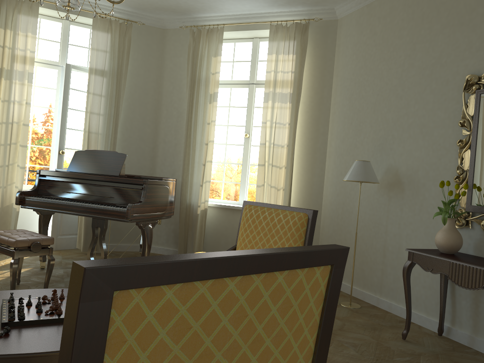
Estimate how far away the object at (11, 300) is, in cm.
203.9
